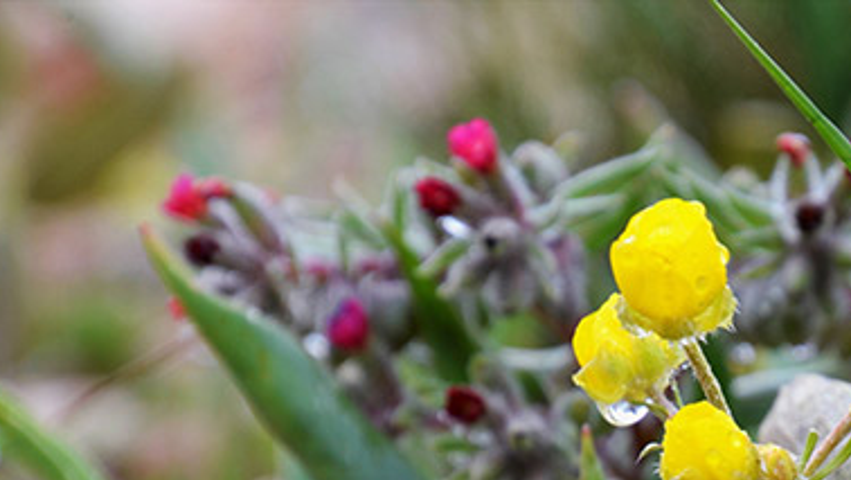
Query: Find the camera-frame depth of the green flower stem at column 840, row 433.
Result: around 186 mm
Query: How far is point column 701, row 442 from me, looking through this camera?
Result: around 175 mm
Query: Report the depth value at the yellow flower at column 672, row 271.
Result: around 177 mm
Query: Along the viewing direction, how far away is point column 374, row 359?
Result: around 268 mm
